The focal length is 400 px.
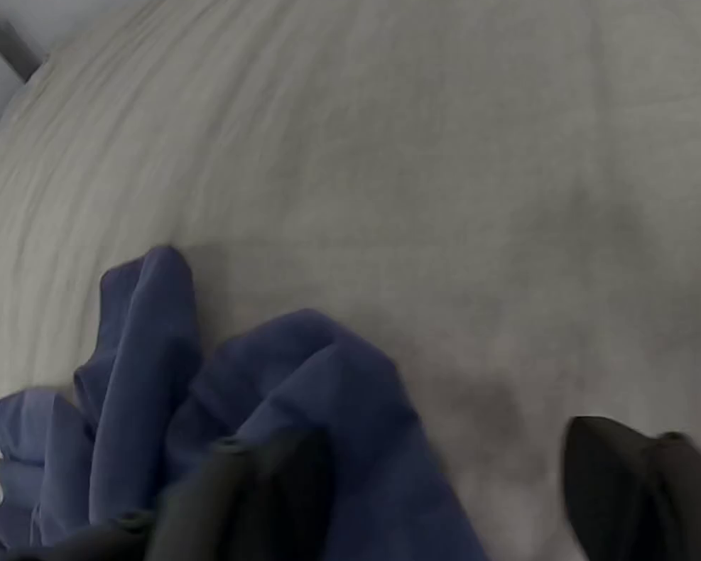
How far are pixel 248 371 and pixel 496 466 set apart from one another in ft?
0.334

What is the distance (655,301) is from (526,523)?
0.087m

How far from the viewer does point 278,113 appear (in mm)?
232

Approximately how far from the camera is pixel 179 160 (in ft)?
0.842

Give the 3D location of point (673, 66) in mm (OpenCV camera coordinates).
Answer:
(156, -108, 135)

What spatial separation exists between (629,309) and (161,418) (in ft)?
0.612

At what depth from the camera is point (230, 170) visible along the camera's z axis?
22.8 cm

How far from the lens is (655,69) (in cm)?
14.0

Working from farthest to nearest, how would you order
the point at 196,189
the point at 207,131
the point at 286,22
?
the point at 286,22 > the point at 207,131 > the point at 196,189

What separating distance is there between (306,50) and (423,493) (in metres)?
0.272

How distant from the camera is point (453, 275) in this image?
14.8cm

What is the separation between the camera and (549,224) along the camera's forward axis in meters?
0.138

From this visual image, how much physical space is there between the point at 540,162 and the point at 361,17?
0.615ft

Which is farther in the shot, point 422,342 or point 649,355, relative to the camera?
point 422,342

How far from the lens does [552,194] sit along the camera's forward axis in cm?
14.2

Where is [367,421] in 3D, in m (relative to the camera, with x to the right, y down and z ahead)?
(0.004, 0.048, 0.133)

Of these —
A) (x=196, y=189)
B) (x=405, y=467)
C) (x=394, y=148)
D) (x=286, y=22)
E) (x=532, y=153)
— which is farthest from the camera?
(x=286, y=22)

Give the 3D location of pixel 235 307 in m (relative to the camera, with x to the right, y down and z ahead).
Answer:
(-0.054, 0.013, 0.186)

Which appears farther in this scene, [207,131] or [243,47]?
[243,47]

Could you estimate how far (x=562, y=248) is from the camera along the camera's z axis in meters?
0.132

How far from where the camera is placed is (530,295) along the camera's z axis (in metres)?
0.132

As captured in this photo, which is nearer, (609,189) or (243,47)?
(609,189)

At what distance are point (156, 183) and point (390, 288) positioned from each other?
0.635 ft
